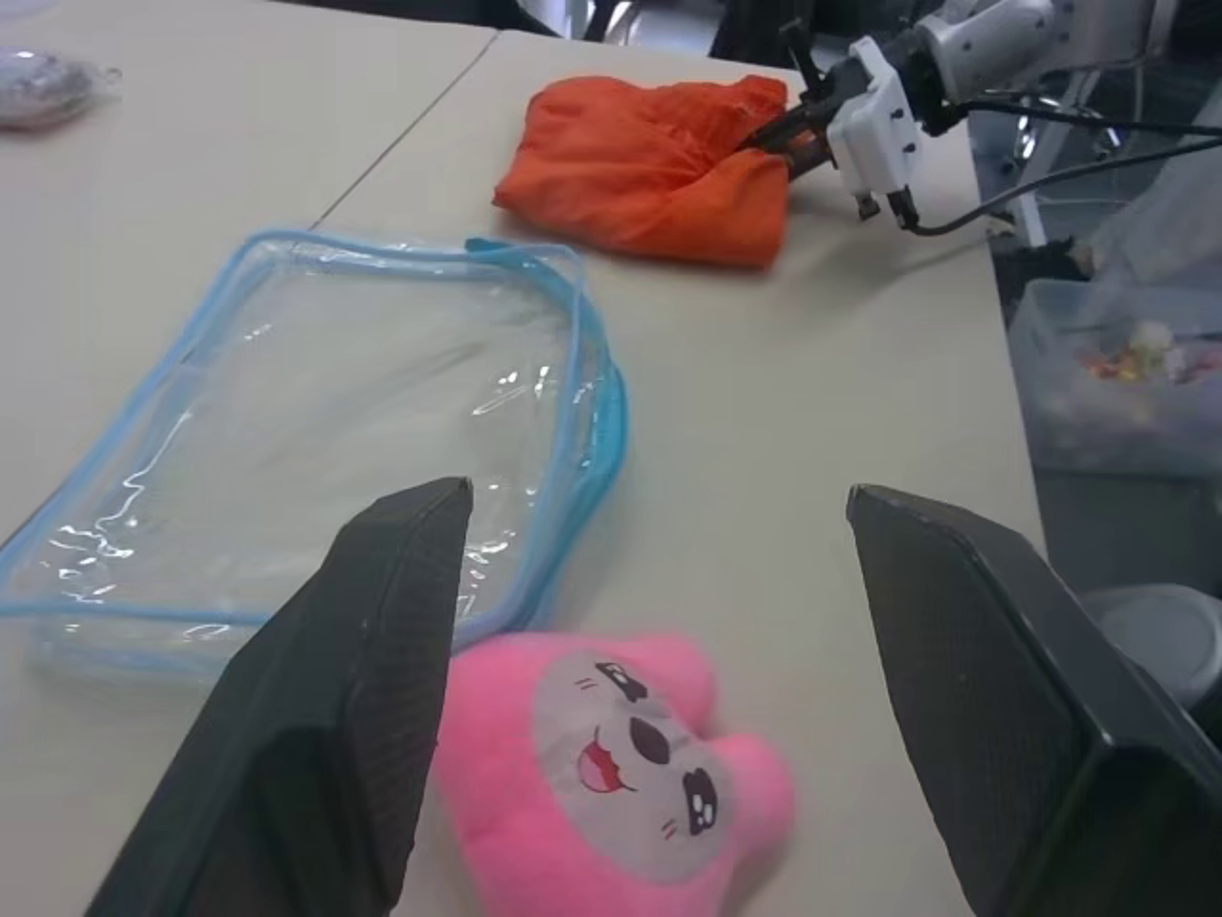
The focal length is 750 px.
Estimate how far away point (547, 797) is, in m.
0.198
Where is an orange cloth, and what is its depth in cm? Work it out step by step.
Pixel: (625, 167)
Edges: (519, 148), (785, 174)
Size in the image = sqrt((785 - 519)^2 + (174 - 148)^2) = 267 px
True size ≈ 17.0 cm
Distance = focal length * true size / size in the image = 750 * 17.0 / 267 = 47.8 cm
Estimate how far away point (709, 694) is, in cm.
24.0
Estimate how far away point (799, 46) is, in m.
0.438
